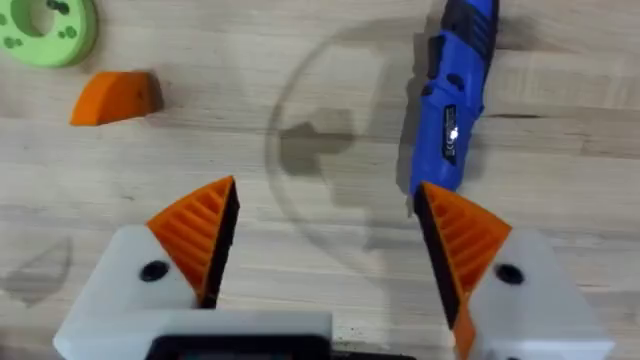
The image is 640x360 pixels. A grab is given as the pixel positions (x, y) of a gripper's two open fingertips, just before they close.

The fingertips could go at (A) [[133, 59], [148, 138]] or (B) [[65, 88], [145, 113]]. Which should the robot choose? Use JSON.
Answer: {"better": "B", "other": "misses"}

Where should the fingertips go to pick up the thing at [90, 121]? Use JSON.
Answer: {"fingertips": [[99, 62], [113, 136]]}

